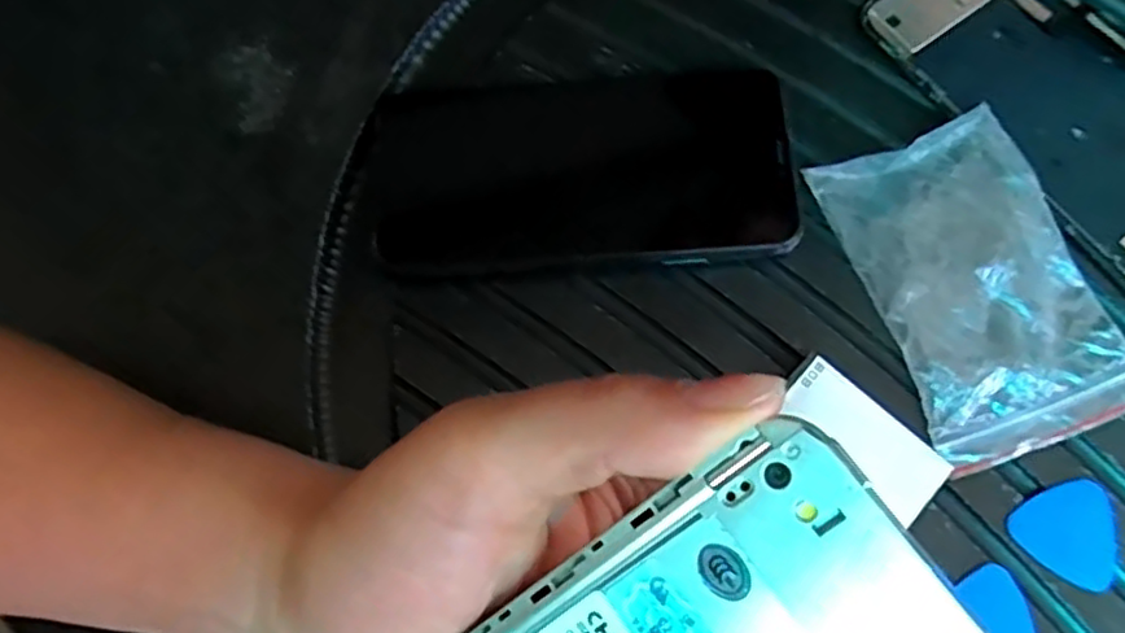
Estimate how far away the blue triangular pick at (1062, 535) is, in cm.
23.3
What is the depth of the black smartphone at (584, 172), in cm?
27.2
